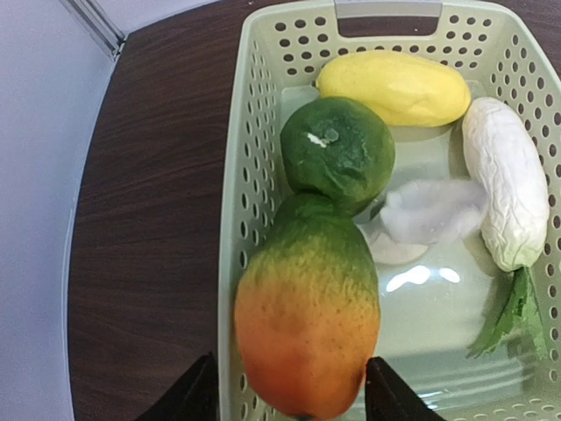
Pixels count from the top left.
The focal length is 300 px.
Prompt: Is the orange-and-green fruit at pixel <307, 309> to the right of the white gourd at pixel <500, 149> or to the left of it, in the image?
A. left
B. right
Response: A

Prompt: in the photo, does the white gourd have to go down or up to get to the orange-and-green fruit at pixel <307, 309>?
A. up
B. down
Response: B

Prompt: Horizontal position check: is the green round fruit at pixel <337, 146> right or left of the white gourd in the image?
A. right
B. left
Response: B

Prompt: Toward the green basket at pixel <433, 316>: must the green round fruit at pixel <337, 146> shift left or right in the frame?
A. left
B. right
Response: B

Prompt: Determine whether a 20 centimeters forward translation of the gripper moves the fingertips beyond the point level with the white gourd.
A. Yes
B. No
Response: A

Prompt: The orange-and-green fruit at pixel <307, 309> doesn't move, so does the green round fruit at pixel <337, 146> have to travel farther from the camera or closer to the camera to get to it?
A. closer
B. farther
Response: A

Prompt: As seen in this image, should the gripper go down or up to get clear of the green round fruit at pixel <337, 146>?
A. up
B. down
Response: B

Prompt: quick one: in the image, would the green round fruit at pixel <337, 146> go down or up to get to the green basket at pixel <433, 316>?
A. down
B. up
Response: A

